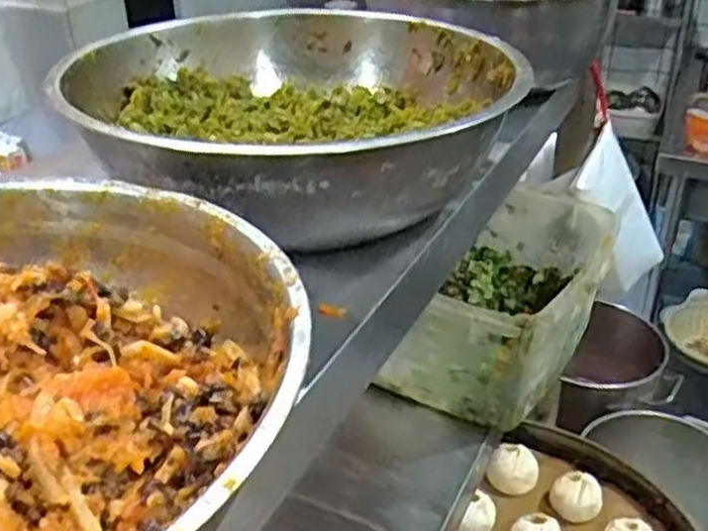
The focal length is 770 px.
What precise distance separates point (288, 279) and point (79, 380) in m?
0.077

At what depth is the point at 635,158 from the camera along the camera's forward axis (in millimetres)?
2296

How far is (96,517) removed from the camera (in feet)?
0.787

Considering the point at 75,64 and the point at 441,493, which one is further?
the point at 441,493

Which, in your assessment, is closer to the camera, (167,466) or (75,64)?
(167,466)

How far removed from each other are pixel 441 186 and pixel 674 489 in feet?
3.574

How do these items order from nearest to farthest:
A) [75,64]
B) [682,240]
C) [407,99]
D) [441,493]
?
[75,64]
[407,99]
[441,493]
[682,240]

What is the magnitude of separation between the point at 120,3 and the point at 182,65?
1.452m

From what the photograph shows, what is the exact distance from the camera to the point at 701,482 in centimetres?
125.0

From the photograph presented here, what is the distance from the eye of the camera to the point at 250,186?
13.79 inches

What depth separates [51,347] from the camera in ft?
0.923

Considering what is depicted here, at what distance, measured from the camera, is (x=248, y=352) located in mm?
294

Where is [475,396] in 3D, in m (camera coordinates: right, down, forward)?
(0.104, 0.112, 0.659)

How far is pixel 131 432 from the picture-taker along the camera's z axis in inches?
10.10

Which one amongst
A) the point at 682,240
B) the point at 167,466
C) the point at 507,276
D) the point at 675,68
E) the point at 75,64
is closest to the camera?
the point at 167,466

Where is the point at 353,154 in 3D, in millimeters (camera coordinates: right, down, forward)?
(0, -49, 342)

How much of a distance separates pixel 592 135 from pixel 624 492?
1.354 feet

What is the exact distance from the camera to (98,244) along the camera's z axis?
34.6 centimetres

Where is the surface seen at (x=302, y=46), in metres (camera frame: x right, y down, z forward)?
(-0.035, -0.152, 0.535)

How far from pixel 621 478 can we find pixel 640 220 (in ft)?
1.023

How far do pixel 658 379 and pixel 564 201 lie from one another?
0.668m

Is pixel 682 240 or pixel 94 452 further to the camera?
pixel 682 240

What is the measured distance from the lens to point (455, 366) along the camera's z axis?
65.6cm
